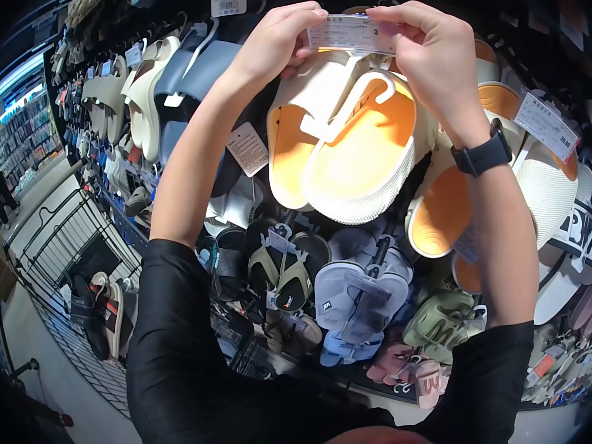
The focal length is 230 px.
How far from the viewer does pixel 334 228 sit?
498 millimetres

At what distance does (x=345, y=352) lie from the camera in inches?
26.73

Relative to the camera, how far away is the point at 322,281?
0.494 m

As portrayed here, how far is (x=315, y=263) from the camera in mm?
521

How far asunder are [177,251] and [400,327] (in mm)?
776

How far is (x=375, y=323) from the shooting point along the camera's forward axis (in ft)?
1.629

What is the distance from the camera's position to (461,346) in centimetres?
22.7

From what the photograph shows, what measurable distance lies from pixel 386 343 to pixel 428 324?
35.2cm

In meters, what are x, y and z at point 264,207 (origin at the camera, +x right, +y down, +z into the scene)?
(-0.084, -0.038, 0.594)

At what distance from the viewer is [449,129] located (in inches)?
5.59

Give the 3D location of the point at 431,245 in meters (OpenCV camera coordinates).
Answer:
(0.201, 0.037, 0.293)

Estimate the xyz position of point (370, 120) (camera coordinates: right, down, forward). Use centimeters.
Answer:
(8.9, -12.1, 24.0)

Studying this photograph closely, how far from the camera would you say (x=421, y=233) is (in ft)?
0.983

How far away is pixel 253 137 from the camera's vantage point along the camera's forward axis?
0.940 feet

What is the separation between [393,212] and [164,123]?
0.494 m
